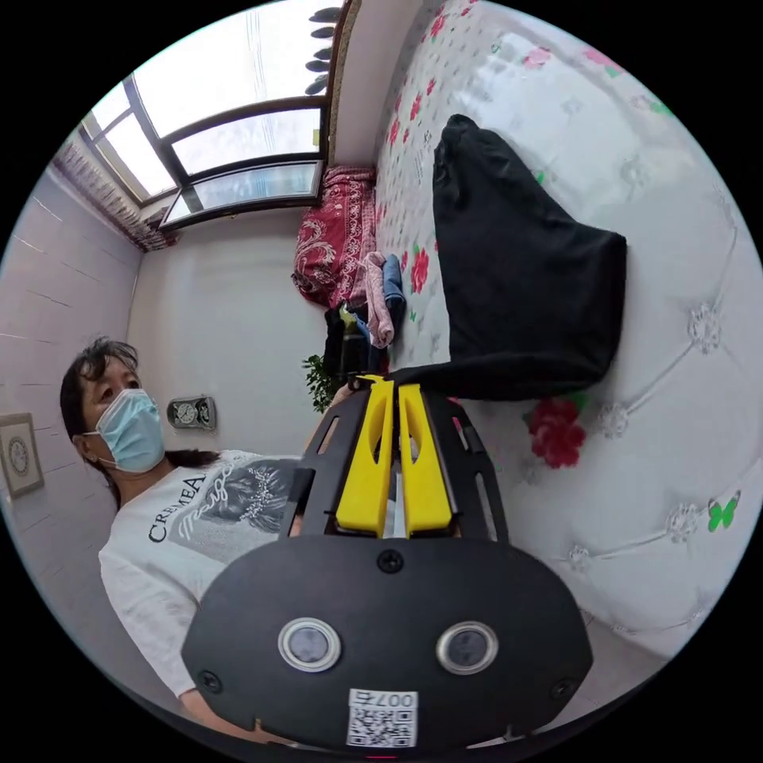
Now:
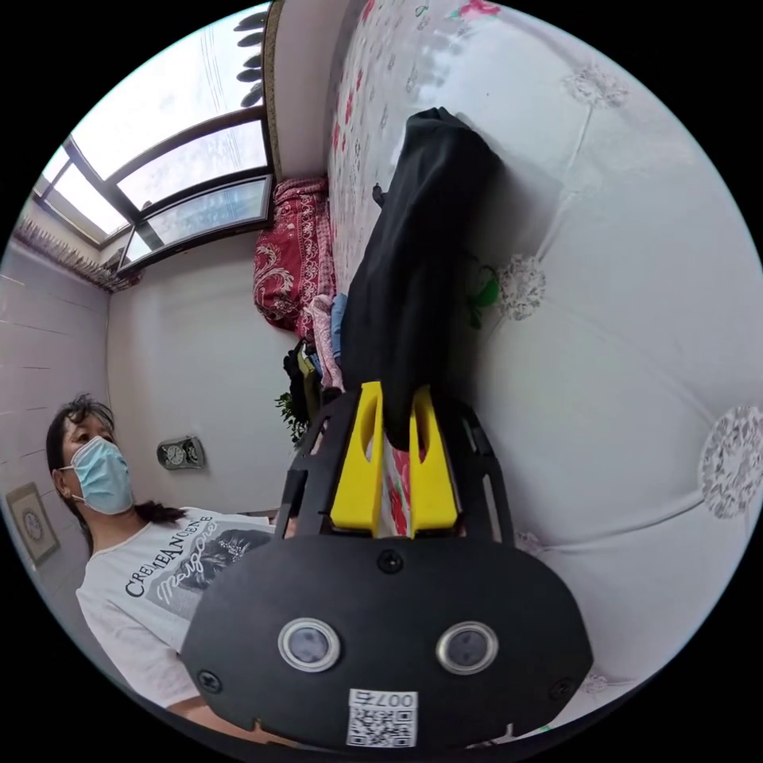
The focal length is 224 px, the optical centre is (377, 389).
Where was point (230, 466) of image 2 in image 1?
[241, 432]
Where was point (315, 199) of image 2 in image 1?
[363, 186]
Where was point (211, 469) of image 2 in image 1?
[221, 431]
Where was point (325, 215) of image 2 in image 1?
[371, 201]
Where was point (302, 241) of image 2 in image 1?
[348, 220]
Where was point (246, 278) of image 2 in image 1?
[286, 252]
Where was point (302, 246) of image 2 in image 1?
[347, 225]
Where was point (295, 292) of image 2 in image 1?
[336, 264]
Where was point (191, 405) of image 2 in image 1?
[211, 365]
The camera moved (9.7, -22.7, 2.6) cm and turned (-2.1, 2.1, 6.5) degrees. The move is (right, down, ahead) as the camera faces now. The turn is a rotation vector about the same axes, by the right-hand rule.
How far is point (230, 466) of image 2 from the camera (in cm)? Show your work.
In image 1: (241, 432)
Lens distortion: too large to triangulate
Depth ≈ 156.5 cm
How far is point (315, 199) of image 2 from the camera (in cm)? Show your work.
In image 1: (363, 186)
Lens distortion: too large to triangulate
Depth ≈ 113.3 cm
